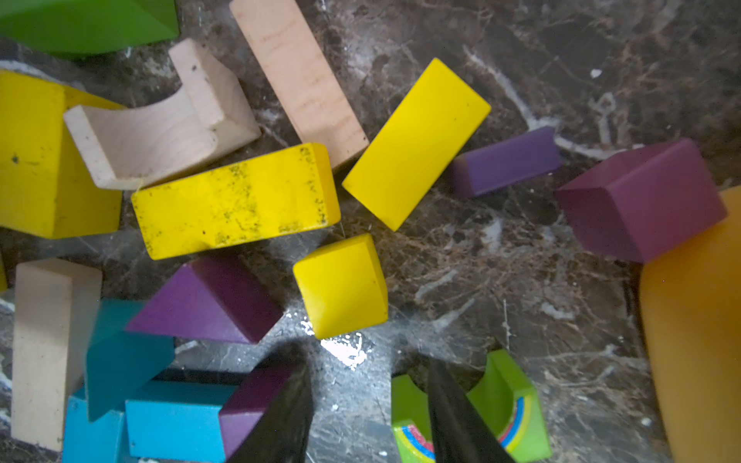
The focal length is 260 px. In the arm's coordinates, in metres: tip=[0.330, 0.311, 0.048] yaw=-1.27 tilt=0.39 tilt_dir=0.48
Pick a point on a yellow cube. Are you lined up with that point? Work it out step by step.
Yellow cube: pixel (340, 280)
Going straight down, the gripper lands at: (375, 331)
Error right in the picture ≈ -0.012 m
Error up in the picture ≈ 0.032 m
Picture right, in the arm's axes = (cos(yaw), sin(yaw)) = (cos(-1.27), sin(-1.27)) = (0.296, -0.955)
Picture up, in the arm's axes = (-sin(yaw), cos(yaw)) = (0.955, 0.296)
Move = error right × picture right + error up × picture up = -0.012 × (0.296, -0.955) + 0.032 × (0.955, 0.296) = (0.027, 0.021) m
Target = tip + move = (0.330, 0.311) + (0.027, 0.021) = (0.357, 0.332) m
Length of the move = √(0.027² + 0.021²) = 0.034 m
Lined up (within 0.02 m)? 0.034 ≥ 0.02, so no
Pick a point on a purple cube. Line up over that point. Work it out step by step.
Purple cube: pixel (500, 164)
Going straight down, the gripper lands at: (375, 331)
Error right in the picture ≈ 0.044 m
Error up in the picture ≈ 0.072 m
Picture right, in the arm's axes = (cos(yaw), sin(yaw)) = (cos(-1.27), sin(-1.27)) = (0.296, -0.955)
Picture up, in the arm's axes = (-sin(yaw), cos(yaw)) = (0.955, 0.296)
Move = error right × picture right + error up × picture up = 0.044 × (0.296, -0.955) + 0.072 × (0.955, 0.296) = (0.082, -0.021) m
Target = tip + move = (0.330, 0.311) + (0.082, -0.021) = (0.412, 0.290) m
Length of the move = √(0.082² + (-0.021)²) = 0.085 m
Lined up before the move (within 0.02 m)? 0.085 ≥ 0.02, so no
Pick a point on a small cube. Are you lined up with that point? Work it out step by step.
Small cube: pixel (96, 442)
Going straight down, the gripper lands at: (375, 331)
Error right in the picture ≈ -0.140 m
Error up in the picture ≈ -0.053 m
Picture right, in the arm's axes = (cos(yaw), sin(yaw)) = (cos(-1.27), sin(-1.27)) = (0.296, -0.955)
Picture up, in the arm's axes = (-sin(yaw), cos(yaw)) = (0.955, 0.296)
Move = error right × picture right + error up × picture up = -0.140 × (0.296, -0.955) + (-0.053) × (0.955, 0.296) = (-0.092, 0.118) m
Target = tip + move = (0.330, 0.311) + (-0.092, 0.118) = (0.238, 0.429) m
Length of the move = √((-0.092)² + 0.118²) = 0.150 m
Lined up (within 0.02 m)? 0.150 ≥ 0.02, so no
